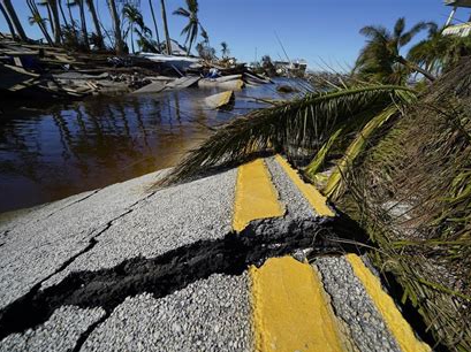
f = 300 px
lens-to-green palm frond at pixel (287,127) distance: 1.90 m.
